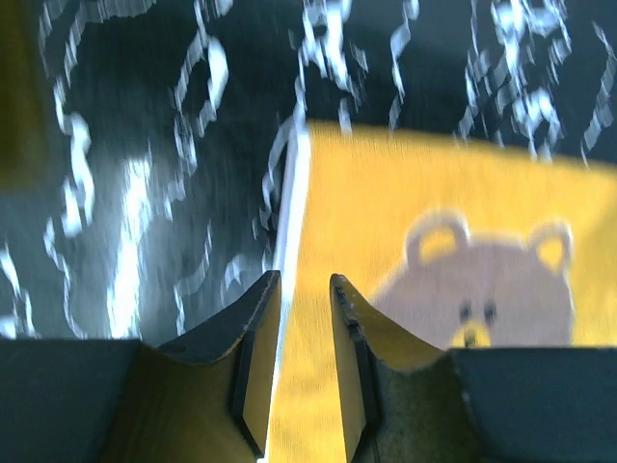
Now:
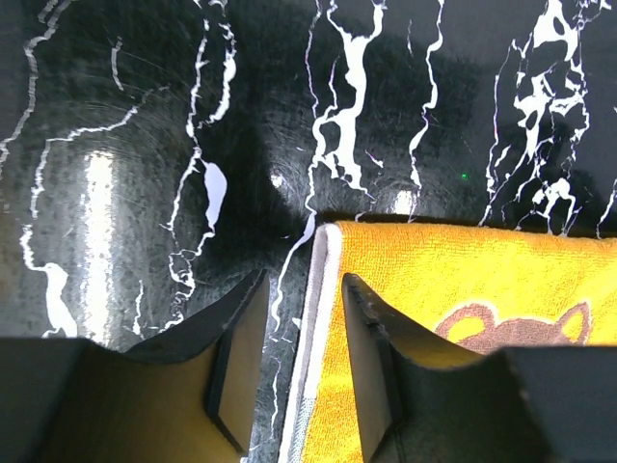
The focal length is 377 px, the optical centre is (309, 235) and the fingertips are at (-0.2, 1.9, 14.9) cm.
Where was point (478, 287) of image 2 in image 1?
[450, 200]
